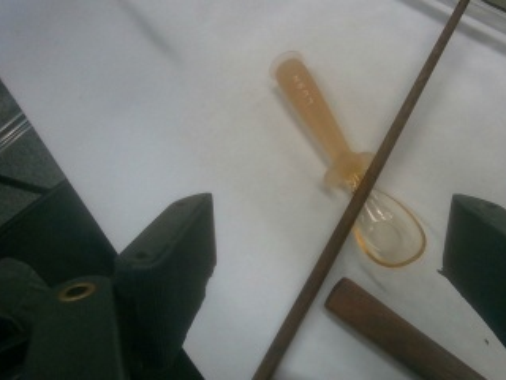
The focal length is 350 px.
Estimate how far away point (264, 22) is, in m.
0.224
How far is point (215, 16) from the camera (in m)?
0.233
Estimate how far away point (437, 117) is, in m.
0.180
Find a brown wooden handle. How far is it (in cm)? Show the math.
Position in the image: (391, 328)
Edges: (392, 356), (413, 328)
Span in pixels = √((413 − 392)² + (356 − 328)²) = 35 px
Physical span ≈ 1.4 cm
Depth = focal length × physical span ÷ span in pixels = 350 × 1.4 ÷ 35 = 14.0 cm
